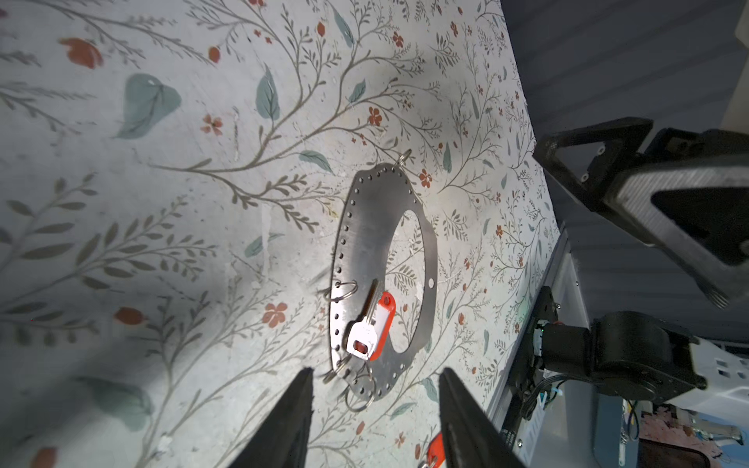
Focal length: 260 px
Question: Tell me the distance from the camera to the small silver key at column 362, row 334.
[A] 189 mm
[B] 381 mm
[C] 767 mm
Answer: [A]

